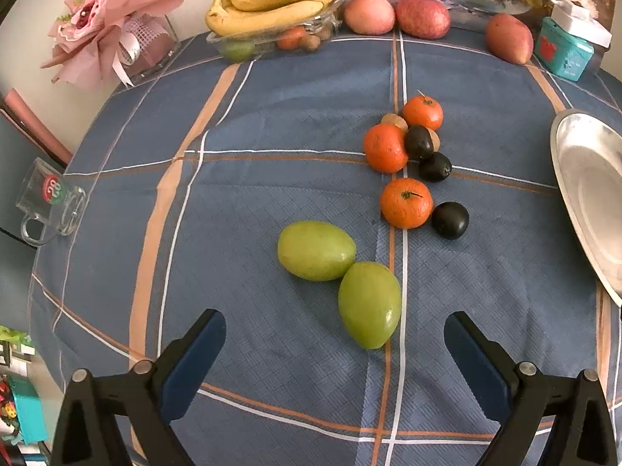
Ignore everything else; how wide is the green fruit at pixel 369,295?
About 0.037 metres.
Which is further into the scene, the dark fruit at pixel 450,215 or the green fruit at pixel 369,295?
The dark fruit.
